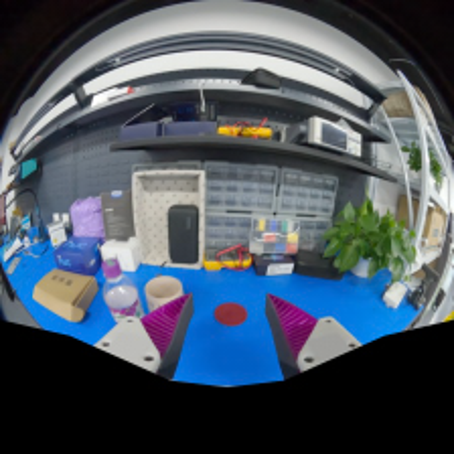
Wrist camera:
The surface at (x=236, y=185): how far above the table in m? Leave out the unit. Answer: 0.296
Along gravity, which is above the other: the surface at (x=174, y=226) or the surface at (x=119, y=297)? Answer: surface at (x=119, y=297)
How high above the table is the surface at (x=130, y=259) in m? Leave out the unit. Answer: 0.049
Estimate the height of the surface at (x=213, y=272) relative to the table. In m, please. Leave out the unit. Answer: 0.000
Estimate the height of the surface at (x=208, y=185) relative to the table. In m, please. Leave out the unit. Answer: 0.292
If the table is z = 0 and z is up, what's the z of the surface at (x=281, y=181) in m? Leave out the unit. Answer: 0.322
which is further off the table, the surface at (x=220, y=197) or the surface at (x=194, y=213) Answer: surface at (x=220, y=197)
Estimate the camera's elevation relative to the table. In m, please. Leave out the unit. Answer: 0.364
